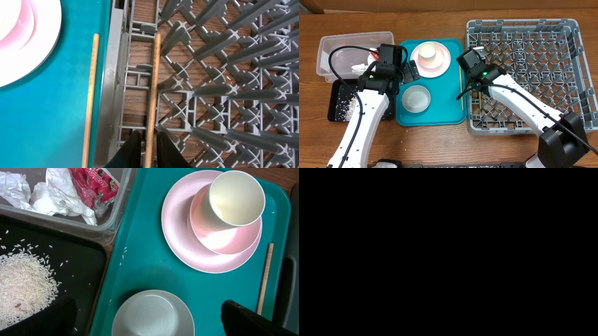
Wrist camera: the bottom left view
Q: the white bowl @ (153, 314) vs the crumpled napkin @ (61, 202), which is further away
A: the white bowl
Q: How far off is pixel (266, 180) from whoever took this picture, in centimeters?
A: about 31.0 centimeters
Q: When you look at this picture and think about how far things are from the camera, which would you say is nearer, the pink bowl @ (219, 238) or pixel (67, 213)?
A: pixel (67, 213)
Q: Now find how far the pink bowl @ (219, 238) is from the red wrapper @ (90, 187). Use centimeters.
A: about 23.2 centimeters
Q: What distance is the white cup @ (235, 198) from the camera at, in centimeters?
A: about 22.3 centimeters
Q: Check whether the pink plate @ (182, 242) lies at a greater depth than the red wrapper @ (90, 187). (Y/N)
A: Y
